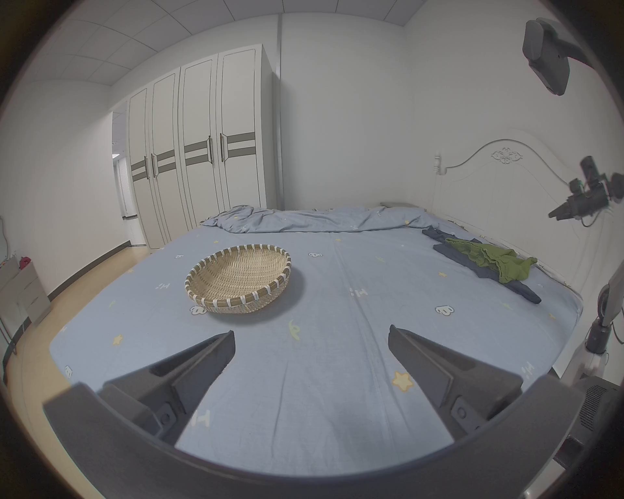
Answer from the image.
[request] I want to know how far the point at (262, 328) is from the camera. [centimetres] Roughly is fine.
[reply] Roughly 32 centimetres from the viewpoint.
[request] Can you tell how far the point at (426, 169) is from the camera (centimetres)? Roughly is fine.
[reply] I'd say 141 centimetres.
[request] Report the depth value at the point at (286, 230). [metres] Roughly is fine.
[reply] The depth is 0.89 metres.
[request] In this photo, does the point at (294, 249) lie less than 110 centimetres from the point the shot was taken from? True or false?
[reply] True
